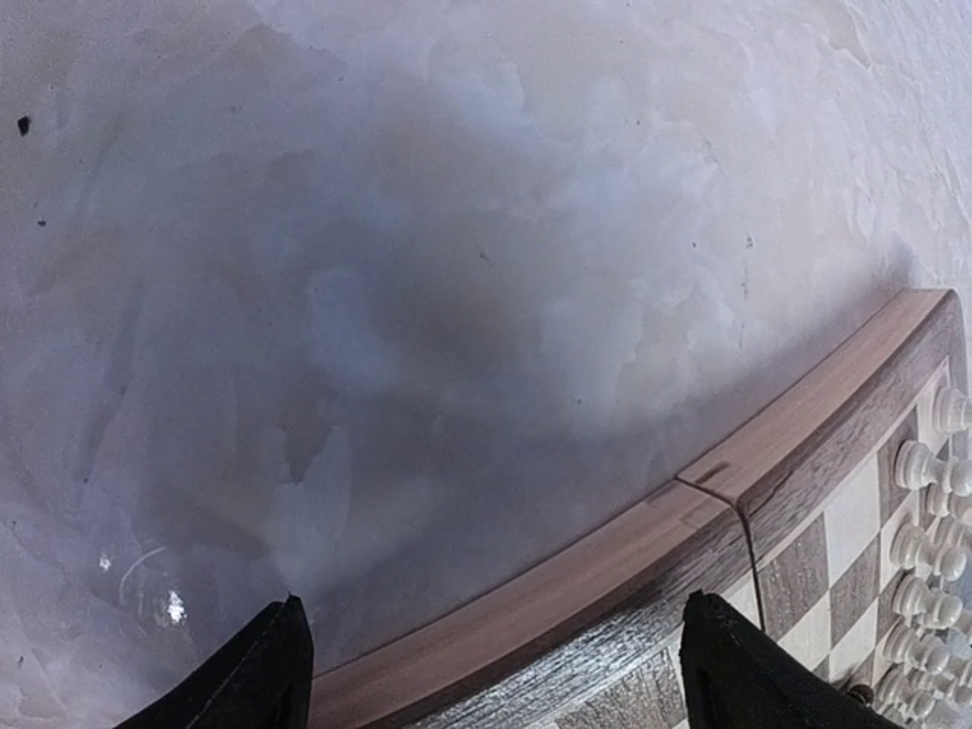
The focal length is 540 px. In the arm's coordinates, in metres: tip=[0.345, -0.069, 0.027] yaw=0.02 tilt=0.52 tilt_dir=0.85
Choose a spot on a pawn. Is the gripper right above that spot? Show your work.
Pawn: at (919, 470)
Spot straight below the gripper: (461, 586)
Offset right in the image ≈ 0.153 m
Offset up in the image ≈ 0.009 m
Image right, in the arm's axes = (cos(yaw), sin(yaw)) = (cos(0.02), sin(0.02)) = (1.000, 0.020)
Image up, in the arm's axes = (-sin(yaw), cos(yaw)) = (-0.020, 1.000)
Move = offset right × image right + offset up × image up = 0.153 × (1.000, 0.020) + 0.009 × (-0.020, 1.000) = (0.153, 0.012) m
Target = tip + move = (0.345, -0.069) + (0.153, 0.012) = (0.498, -0.057) m
Length of the move = √(0.153² + 0.012²) = 0.153 m
Lined up (within 0.02 m)? 0.153 ≥ 0.02, so no
